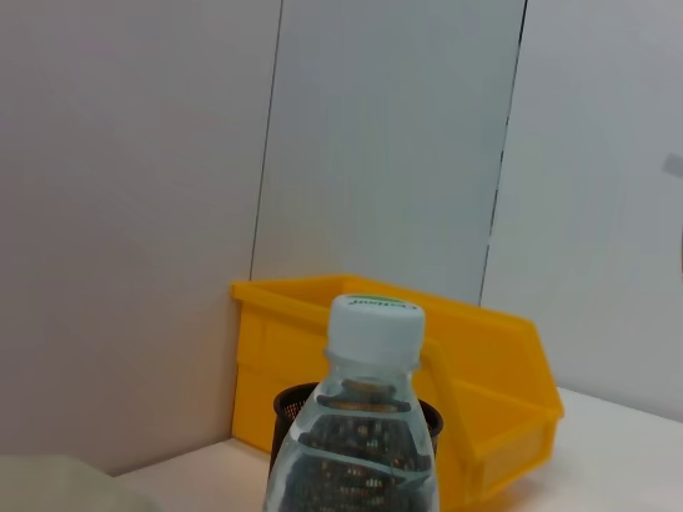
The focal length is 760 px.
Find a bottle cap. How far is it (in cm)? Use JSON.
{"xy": [372, 329], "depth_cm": 23.4}
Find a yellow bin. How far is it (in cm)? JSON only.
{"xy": [483, 375], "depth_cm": 59.0}
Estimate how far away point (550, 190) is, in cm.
87.1
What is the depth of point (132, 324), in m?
0.487
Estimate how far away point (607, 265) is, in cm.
84.1
